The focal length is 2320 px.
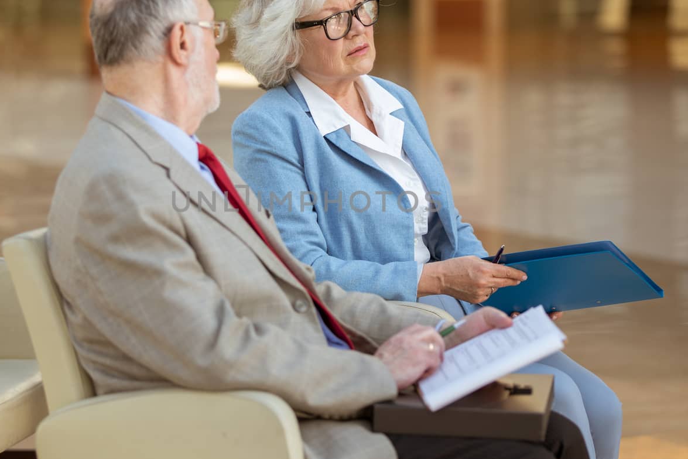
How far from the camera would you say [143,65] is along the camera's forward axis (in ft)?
14.8

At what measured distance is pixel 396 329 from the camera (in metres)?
5.18

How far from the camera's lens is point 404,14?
59.2m

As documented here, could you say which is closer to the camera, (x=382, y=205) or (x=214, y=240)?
(x=214, y=240)

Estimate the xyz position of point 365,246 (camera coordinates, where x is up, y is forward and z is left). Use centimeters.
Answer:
(-5, 605, -6)

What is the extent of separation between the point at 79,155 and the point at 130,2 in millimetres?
316

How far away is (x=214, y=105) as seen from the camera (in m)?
4.83

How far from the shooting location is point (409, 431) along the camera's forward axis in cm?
444

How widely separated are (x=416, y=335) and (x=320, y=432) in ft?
1.40

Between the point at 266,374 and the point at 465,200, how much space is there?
433 inches

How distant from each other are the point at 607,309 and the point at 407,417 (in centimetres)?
624

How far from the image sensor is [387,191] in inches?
241

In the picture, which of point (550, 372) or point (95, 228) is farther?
point (550, 372)

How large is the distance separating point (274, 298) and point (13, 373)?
176 centimetres

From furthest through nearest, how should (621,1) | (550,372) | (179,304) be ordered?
1. (621,1)
2. (550,372)
3. (179,304)

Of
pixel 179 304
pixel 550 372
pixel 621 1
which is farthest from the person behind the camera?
pixel 621 1

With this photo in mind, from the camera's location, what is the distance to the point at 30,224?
13.8 meters

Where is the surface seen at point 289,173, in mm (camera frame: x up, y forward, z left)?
(144, 5923, 139)

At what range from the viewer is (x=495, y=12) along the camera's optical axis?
48849mm

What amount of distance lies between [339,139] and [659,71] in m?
25.3

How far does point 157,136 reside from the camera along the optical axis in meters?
4.45

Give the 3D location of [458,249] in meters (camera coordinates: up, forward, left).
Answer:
(-0.06, 6.51, -0.32)
